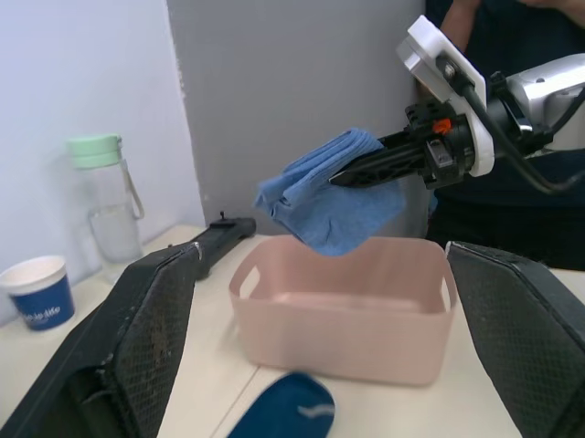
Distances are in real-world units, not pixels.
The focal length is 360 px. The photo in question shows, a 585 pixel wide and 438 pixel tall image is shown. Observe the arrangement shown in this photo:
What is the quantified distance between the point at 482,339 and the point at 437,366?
0.310m

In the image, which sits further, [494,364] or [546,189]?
[546,189]

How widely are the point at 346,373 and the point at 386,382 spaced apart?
0.133 feet

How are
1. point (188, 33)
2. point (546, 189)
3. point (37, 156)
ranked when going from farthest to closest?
point (188, 33)
point (37, 156)
point (546, 189)

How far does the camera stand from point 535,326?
66mm

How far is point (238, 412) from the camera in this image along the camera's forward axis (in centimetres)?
35.5

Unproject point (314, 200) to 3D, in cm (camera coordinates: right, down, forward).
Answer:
(1.8, -1.3, 26.9)

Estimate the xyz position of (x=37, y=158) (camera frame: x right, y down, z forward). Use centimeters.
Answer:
(-39.0, -9.1, 55.3)

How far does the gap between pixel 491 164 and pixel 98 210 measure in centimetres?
55.9

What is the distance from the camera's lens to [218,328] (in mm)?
478

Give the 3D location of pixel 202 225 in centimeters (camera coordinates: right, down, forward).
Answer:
(-22.1, 2.2, 90.7)

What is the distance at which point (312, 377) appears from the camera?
37.4 centimetres

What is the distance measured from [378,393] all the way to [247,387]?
13.7 centimetres

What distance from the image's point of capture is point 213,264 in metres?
0.628

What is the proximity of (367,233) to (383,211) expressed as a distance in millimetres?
21

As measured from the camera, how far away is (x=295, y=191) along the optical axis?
0.803ft

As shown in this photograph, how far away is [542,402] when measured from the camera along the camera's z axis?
0.064 meters

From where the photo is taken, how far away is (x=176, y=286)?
0.263 ft

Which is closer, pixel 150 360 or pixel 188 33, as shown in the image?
pixel 150 360

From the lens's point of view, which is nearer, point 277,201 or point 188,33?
point 277,201

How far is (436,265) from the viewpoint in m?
0.440

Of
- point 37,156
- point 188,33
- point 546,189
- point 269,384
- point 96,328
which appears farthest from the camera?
point 188,33

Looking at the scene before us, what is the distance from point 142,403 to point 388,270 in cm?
44.7
